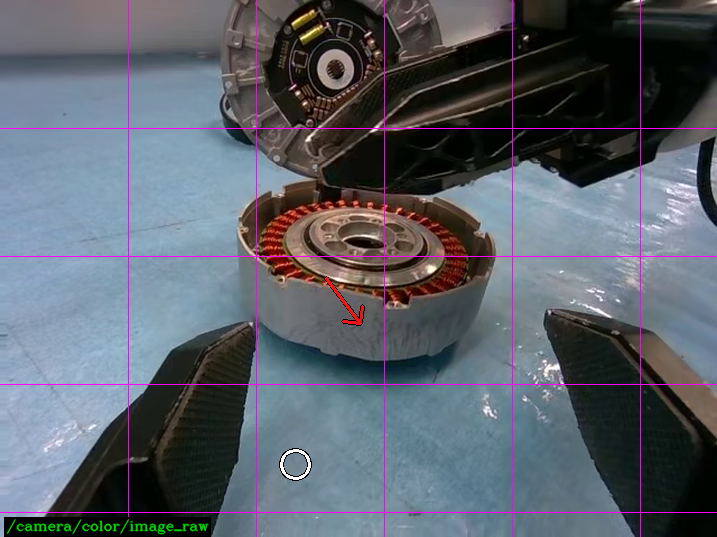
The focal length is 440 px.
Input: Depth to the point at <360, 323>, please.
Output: 4.9 inches
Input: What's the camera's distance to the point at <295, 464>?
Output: 4.4 inches
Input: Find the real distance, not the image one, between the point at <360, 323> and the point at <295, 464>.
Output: 1.6 inches
